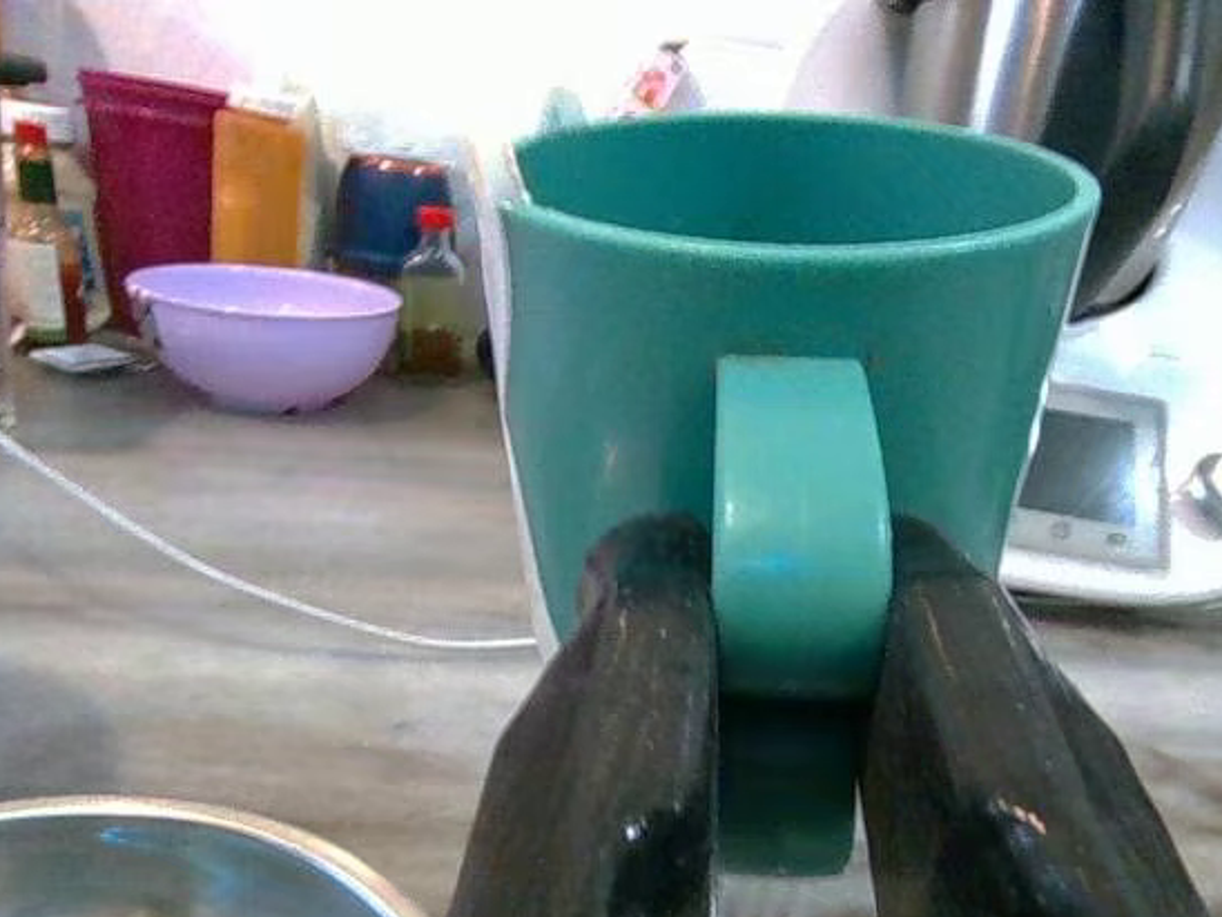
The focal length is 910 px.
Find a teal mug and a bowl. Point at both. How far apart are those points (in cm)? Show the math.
Teal mug: at (781, 322), depth: about 8.9 cm
Bowl: at (270, 340), depth: about 46.8 cm
Offset in the image plane: about 23.9 cm
Depth offset = 46.8 - 8.9 = 37.9 cm
Distance = sqrt(offset in the image plane^2 + depth offset^2) = sqrt(23.9^2 + 37.9^2) = 44.8 cm
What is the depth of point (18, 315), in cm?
51.5
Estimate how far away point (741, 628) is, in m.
0.073
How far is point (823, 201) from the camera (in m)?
0.155
